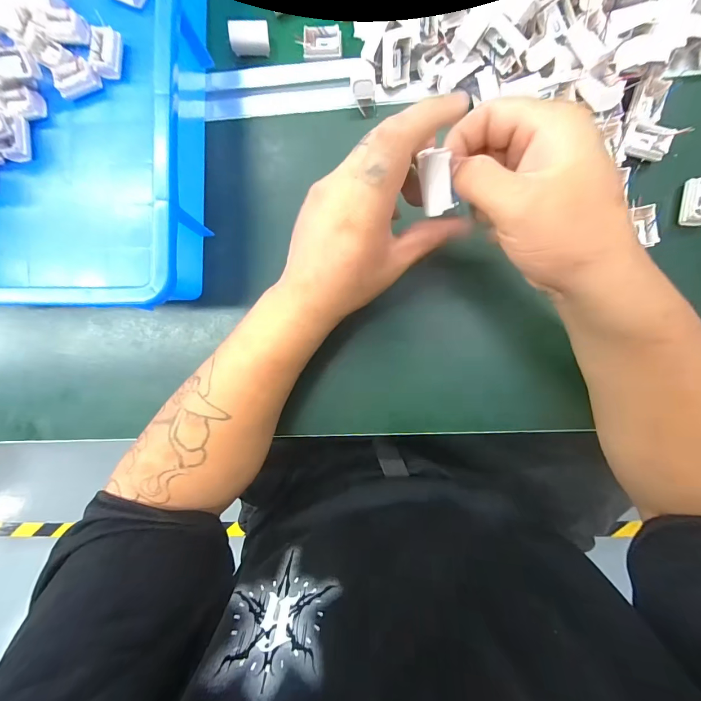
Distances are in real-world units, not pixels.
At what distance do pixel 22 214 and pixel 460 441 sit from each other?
0.504 metres

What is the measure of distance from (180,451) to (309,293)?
6.00 inches

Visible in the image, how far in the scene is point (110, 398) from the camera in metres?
0.332

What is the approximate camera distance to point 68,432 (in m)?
0.335

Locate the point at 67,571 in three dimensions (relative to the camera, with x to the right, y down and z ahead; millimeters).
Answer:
(-186, 145, 218)

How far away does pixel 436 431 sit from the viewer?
1.077 feet

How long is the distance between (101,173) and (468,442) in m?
0.466

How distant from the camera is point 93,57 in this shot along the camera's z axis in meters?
0.292

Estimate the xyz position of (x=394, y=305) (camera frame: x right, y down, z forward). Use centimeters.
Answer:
(4.4, -4.5, 33.0)

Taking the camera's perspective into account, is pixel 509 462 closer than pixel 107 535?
No

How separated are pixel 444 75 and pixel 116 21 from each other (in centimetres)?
29.1

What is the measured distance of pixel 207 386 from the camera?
25.2 centimetres

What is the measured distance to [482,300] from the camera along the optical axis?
1.047 ft

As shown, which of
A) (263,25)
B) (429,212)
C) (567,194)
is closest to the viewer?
(567,194)

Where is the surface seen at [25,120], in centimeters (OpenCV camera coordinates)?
(-29.3, -20.7, 30.0)

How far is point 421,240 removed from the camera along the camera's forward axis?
0.728ft

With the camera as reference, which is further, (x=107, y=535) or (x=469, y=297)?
(x=469, y=297)

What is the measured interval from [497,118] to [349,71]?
0.171 metres

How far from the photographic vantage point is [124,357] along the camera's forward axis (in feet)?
1.068

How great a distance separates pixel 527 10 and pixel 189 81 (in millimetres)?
262

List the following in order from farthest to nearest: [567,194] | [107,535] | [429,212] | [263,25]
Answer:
[263,25] → [107,535] → [429,212] → [567,194]

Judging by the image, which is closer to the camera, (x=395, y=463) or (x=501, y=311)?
(x=501, y=311)

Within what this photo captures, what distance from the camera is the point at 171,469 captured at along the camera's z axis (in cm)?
24.7
